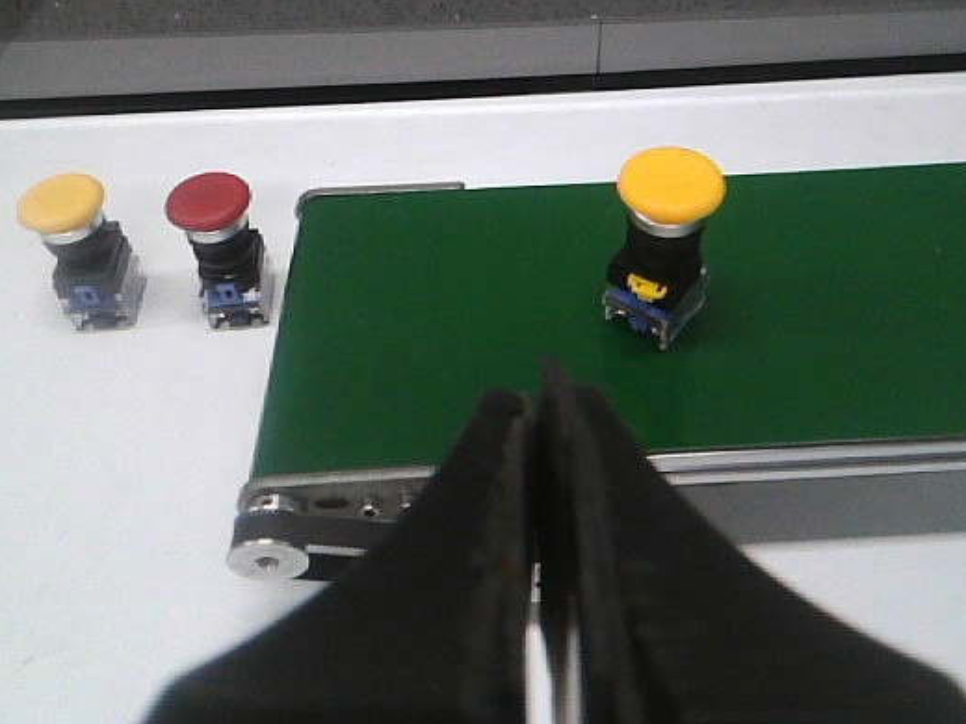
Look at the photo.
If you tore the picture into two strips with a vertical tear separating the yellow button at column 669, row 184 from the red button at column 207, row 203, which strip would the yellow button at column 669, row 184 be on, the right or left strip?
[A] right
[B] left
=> A
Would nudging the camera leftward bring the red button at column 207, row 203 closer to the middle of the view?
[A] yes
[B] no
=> A
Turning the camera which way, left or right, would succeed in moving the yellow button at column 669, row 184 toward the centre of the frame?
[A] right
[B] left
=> A
